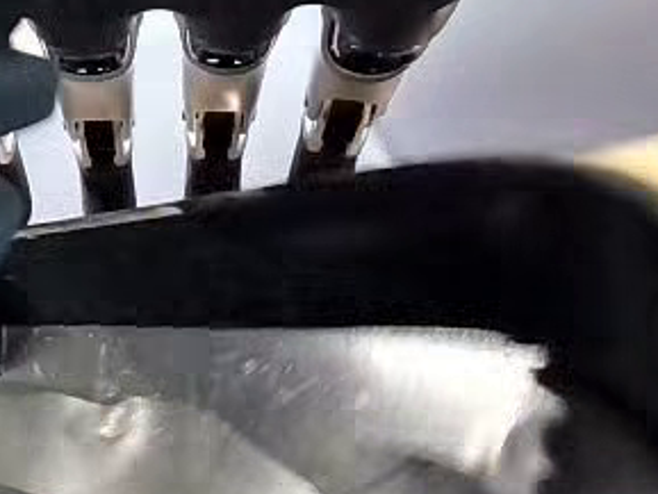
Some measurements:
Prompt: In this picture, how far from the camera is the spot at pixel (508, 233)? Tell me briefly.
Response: From the viewpoint of this photo, the spot at pixel (508, 233) is 12.3 centimetres away.

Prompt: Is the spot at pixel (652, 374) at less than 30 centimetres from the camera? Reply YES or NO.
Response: YES

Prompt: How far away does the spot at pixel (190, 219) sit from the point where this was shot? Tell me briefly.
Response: Seen from the camera, the spot at pixel (190, 219) lies at a depth of 13.3 centimetres.

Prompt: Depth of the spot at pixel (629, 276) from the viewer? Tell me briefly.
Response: The estimated depth of the spot at pixel (629, 276) from the camera is 11.7 centimetres.

